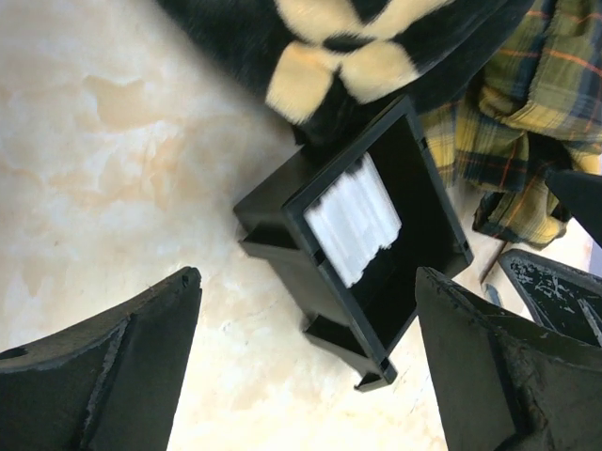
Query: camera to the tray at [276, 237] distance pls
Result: 23.2 cm
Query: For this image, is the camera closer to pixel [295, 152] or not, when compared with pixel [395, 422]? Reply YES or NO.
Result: YES
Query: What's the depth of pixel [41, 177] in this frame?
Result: 20.3 cm
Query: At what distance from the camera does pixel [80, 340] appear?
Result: 8.2 cm
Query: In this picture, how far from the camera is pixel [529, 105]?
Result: 30.1 cm
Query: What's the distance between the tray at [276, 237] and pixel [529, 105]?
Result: 22.0 cm
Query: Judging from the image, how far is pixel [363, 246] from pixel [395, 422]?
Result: 23.6 cm
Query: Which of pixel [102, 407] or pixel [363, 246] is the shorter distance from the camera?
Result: pixel [102, 407]
